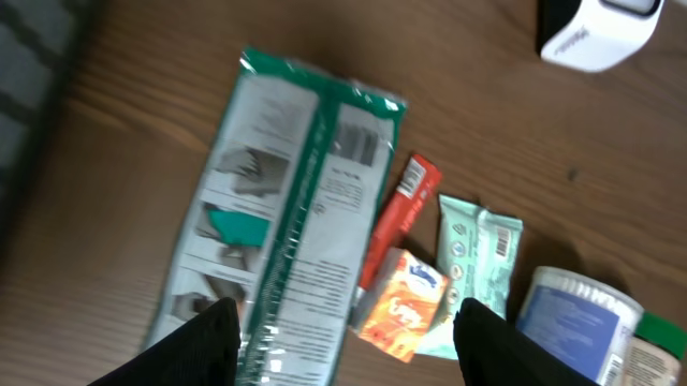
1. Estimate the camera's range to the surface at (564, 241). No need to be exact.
35 centimeters
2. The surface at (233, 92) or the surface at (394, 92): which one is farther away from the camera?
the surface at (394, 92)
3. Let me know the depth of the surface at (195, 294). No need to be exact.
24 centimeters
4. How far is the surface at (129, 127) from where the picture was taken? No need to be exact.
25 centimeters
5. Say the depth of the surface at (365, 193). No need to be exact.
27 centimeters
